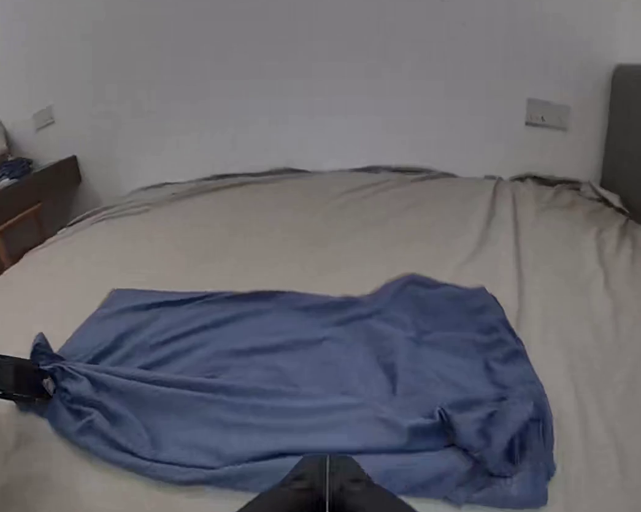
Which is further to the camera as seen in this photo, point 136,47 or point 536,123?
point 136,47

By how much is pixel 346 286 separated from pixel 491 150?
0.928m

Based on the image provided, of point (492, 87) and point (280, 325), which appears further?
point (492, 87)

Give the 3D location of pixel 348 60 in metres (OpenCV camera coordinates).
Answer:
(0.091, -0.676, 1.093)

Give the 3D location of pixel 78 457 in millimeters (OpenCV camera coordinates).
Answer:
(-269, 206, 276)

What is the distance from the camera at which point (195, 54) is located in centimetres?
114.6

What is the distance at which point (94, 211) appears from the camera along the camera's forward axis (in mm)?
1186

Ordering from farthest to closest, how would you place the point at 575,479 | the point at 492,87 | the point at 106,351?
the point at 492,87 → the point at 106,351 → the point at 575,479

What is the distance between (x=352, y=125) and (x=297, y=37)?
373mm

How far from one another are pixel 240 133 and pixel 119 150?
1.964 ft

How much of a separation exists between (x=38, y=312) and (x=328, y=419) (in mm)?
649

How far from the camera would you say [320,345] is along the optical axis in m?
0.424

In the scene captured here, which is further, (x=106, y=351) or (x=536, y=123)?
(x=536, y=123)

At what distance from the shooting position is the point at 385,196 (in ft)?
3.109

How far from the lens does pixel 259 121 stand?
4.067 feet

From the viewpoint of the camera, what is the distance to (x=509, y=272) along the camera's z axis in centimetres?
54.6

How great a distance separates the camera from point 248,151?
1.299 m

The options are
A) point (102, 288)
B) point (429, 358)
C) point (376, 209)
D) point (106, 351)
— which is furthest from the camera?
point (376, 209)

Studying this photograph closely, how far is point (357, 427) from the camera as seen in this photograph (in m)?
0.307

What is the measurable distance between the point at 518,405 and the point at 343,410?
186mm

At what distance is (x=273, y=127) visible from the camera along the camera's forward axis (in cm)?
124.2

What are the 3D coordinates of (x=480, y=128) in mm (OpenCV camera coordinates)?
(553, -467, 1110)

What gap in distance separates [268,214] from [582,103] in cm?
116.8
